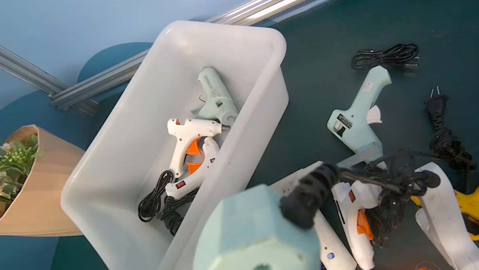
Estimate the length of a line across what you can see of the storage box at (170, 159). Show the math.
True size ~ 39.5 cm
Opposite edges: (105, 263), (254, 27)
Size in the image = sqrt((254 - 105)**2 + (263 - 27)**2) = 279 px
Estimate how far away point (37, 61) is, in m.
0.648
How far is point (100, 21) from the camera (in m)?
0.558
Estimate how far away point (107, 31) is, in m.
0.581
